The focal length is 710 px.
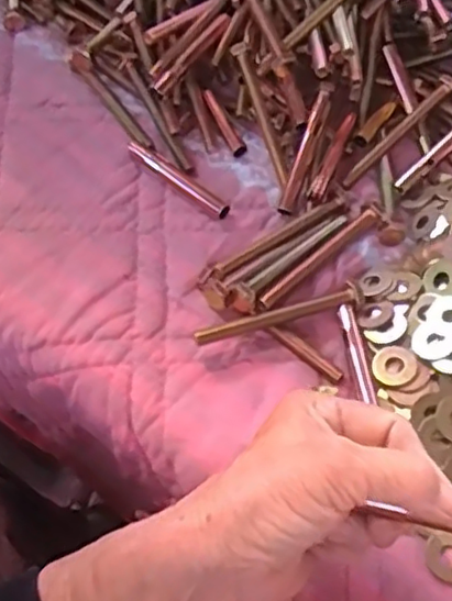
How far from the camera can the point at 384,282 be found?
1.412 feet

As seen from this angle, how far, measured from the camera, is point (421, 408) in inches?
14.93

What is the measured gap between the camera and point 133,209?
1.550 feet

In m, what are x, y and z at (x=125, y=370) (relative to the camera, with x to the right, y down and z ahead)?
(-0.056, 0.039, 0.399)

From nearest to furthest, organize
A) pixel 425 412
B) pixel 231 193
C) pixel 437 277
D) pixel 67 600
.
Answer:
pixel 67 600
pixel 425 412
pixel 437 277
pixel 231 193

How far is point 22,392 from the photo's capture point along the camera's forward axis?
45.4 cm

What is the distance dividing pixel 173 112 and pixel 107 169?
0.062 metres

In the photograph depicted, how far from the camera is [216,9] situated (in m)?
0.521

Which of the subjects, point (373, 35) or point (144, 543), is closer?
point (144, 543)

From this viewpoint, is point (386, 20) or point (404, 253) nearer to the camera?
point (404, 253)

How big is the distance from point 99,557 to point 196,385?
0.447ft

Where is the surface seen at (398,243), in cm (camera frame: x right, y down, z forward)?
(11.1, -3.7, 45.5)

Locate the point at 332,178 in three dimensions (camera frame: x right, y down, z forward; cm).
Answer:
(7.0, -8.0, 46.9)

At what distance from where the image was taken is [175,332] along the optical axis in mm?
415

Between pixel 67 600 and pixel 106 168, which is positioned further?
pixel 106 168

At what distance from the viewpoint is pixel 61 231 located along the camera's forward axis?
0.458 meters

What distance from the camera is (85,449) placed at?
1.500 ft

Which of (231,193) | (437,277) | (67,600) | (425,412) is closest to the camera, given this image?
(67,600)

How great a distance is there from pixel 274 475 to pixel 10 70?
40.8cm

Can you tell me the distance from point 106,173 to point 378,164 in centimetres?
18.5

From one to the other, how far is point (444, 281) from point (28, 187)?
27.3 cm

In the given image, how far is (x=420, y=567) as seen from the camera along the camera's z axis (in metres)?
0.337

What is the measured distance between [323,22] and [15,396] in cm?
32.7
